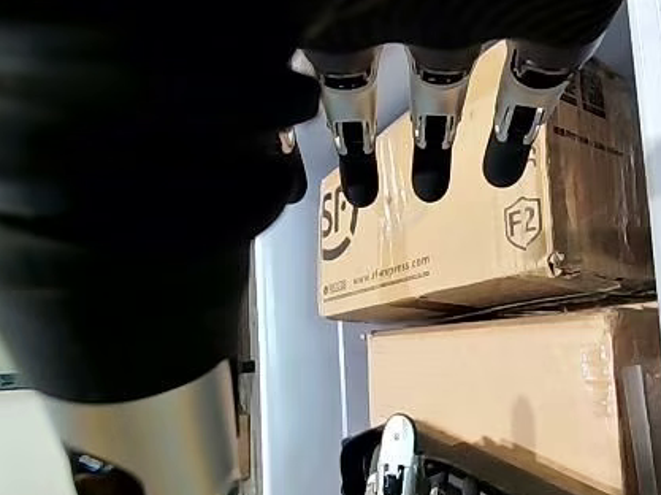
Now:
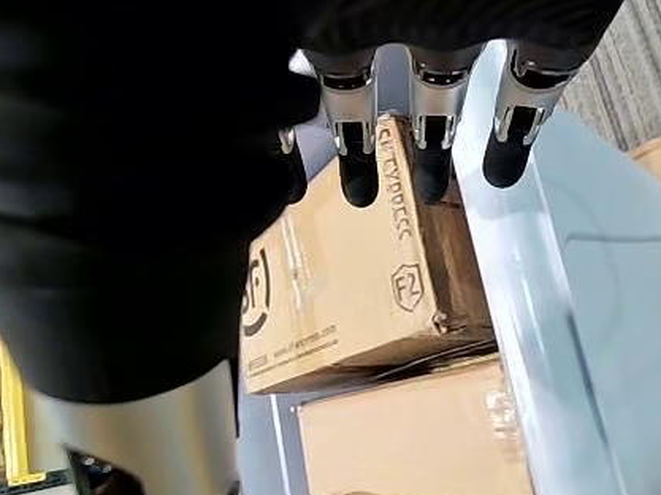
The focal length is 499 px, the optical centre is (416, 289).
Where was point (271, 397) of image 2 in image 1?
[338, 325]
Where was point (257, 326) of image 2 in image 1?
[339, 250]
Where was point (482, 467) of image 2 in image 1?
[566, 418]
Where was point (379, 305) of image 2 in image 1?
[486, 239]
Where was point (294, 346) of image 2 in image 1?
[378, 274]
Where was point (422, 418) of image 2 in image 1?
[504, 361]
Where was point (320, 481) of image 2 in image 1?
[384, 409]
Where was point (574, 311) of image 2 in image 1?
out of view
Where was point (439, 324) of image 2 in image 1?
[554, 265]
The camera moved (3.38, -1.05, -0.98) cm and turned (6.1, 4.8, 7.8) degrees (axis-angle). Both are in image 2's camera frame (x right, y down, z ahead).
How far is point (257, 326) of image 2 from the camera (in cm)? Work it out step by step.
Match in image 1: (339, 250)
Lens distortion: small
Corrected for the turn = (339, 250) rotated by (-6.1, -4.8, -7.8) degrees = (295, 317)
Parallax in x = 295 − 257 = 38 px
Pixels from centre = 295 − 416 = -121 px
Depth = (focal length × move right − pixels from centre × move ahead) ÷ parallax = (499 × 3.38 − (-121) × (-0.98)) ÷ 38 = (1686.62 − 118.58) ÷ 38 = 1568.04 ÷ 38 = 41.3 cm
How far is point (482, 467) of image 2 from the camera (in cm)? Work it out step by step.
Match in image 1: (566, 418)
Lens distortion: small
Corrected for the turn = (566, 418) rotated by (-6.1, -4.8, -7.8) degrees = (545, 453)
Parallax in x = 545 − 482 = 63 px
Pixels from centre = 545 − 416 = 129 px
Depth = (focal length × move right − pixels from centre × move ahead) ÷ parallax = (499 × 3.38 − 129 × (-0.98)) ÷ 63 = (1686.62 − (-126.42)) ÷ 63 = 1813.04 ÷ 63 = 28.8 cm
